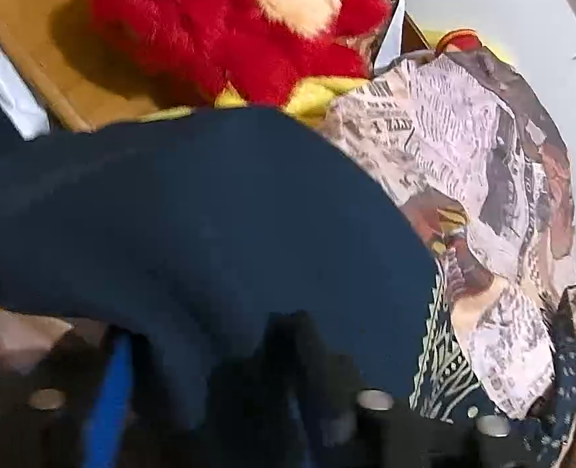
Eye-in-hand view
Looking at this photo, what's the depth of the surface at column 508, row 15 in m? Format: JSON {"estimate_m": 1.074}
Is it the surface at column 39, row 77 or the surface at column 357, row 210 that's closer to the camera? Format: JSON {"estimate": "surface at column 357, row 210"}
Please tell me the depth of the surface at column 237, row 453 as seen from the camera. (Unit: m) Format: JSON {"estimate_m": 0.102}
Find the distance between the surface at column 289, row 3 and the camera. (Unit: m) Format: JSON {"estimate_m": 0.243}
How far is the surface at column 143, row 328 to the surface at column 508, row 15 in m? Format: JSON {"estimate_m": 1.449}
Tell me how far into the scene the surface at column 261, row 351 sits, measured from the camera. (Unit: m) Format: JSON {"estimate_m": 0.116}
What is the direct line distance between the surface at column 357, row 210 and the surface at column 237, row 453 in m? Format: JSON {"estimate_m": 0.102}
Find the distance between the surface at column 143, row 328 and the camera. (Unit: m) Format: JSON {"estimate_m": 0.102}
